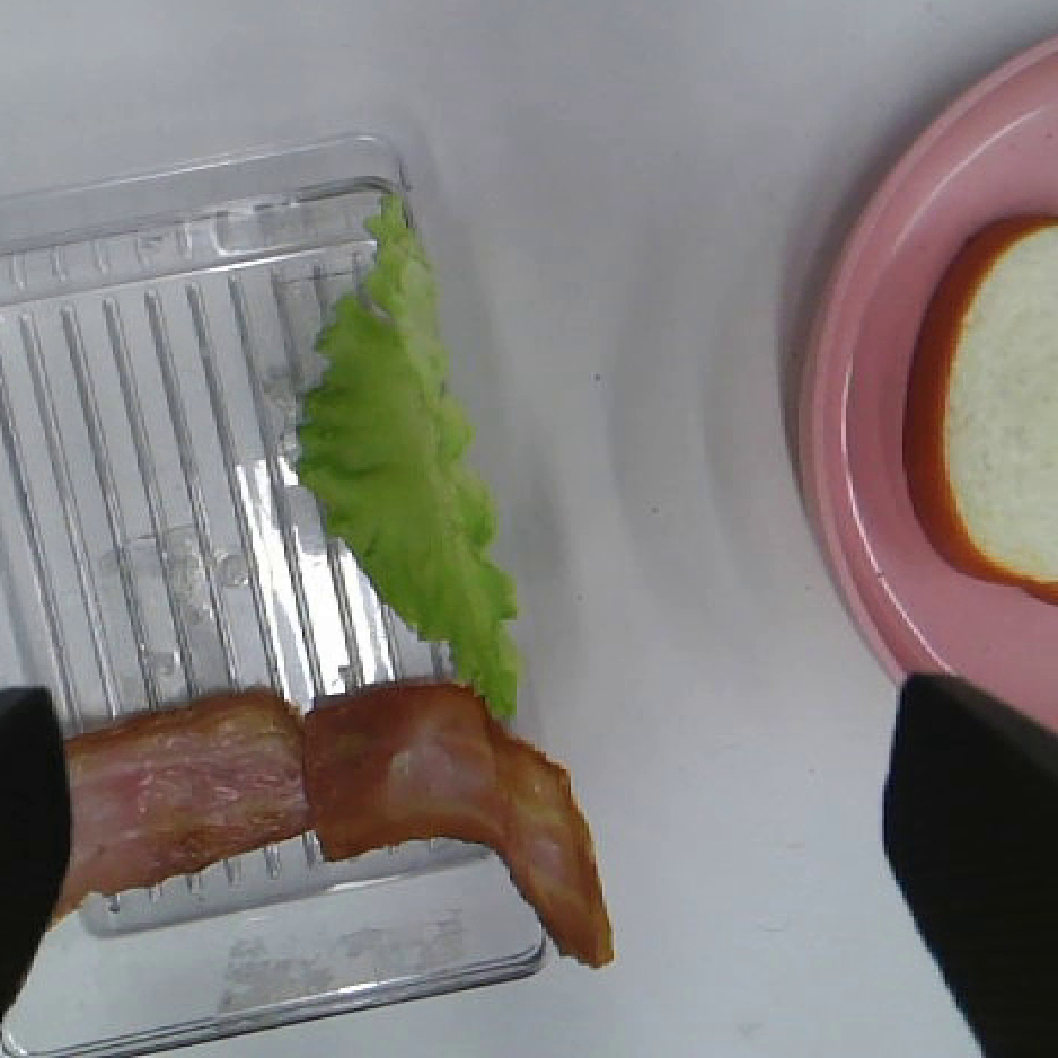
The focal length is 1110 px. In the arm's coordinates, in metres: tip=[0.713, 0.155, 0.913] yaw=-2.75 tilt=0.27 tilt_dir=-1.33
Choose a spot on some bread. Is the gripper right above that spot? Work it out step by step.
Bread: at (1054, 391)
Where the gripper would land: (437, 527)
Offset right in the picture ≈ 0.155 m
Offset up in the picture ≈ 0.037 m
Picture right, in the arm's axes = (cos(yaw), sin(yaw)) = (cos(-2.75), sin(-2.75)) = (-0.924, -0.382)
Picture up, in the arm's axes = (-sin(yaw), cos(yaw)) = (0.382, -0.924)
Move = offset right × picture right + offset up × picture up = 0.155 × (-0.924, -0.382) + 0.037 × (0.382, -0.924) = (-0.129, -0.093) m
Target = tip + move = (0.713, 0.155) + (-0.129, -0.093) = (0.584, 0.062) m
Distance to move = √((-0.129)² + (-0.093)²) = 0.159 m
Lined up (within 0.02 m)? 0.159 ≥ 0.02, so no
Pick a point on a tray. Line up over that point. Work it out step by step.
Tray: at (71, 368)
Where the gripper would land: (437, 527)
Offset right in the picture ≈ -0.097 m
Offset up in the picture ≈ 0.038 m
Picture right, in the arm's axes = (cos(yaw), sin(yaw)) = (cos(-2.75), sin(-2.75)) = (-0.924, -0.382)
Picture up, in the arm's axes = (-sin(yaw), cos(yaw)) = (0.382, -0.924)
Move = offset right × picture right + offset up × picture up = -0.097 × (-0.924, -0.382) + 0.038 × (0.382, -0.924) = (0.104, 0.002) m
Target = tip + move = (0.713, 0.155) + (0.104, 0.002) = (0.817, 0.157) m
Distance to move = √(0.104² + 0.002²) = 0.104 m
Already lined up (within 0.02 m)? 0.104 ≥ 0.02, so no
